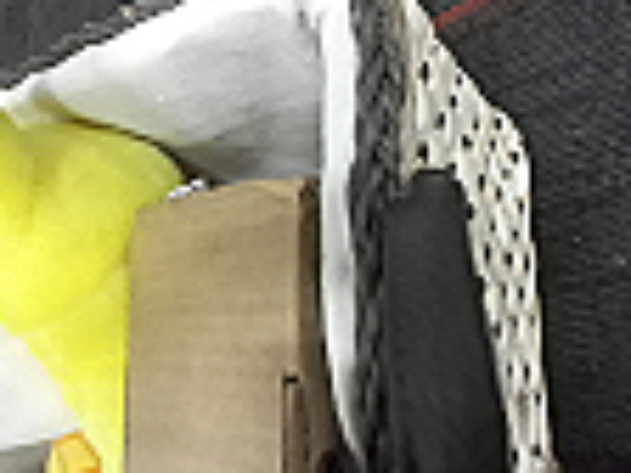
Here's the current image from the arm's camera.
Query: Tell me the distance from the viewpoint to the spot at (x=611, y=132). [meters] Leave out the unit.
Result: 0.252
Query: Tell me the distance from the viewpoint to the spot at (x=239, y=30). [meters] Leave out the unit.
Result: 0.159
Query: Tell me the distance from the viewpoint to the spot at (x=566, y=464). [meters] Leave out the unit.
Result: 0.254
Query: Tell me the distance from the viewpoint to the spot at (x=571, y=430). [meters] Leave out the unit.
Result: 0.253
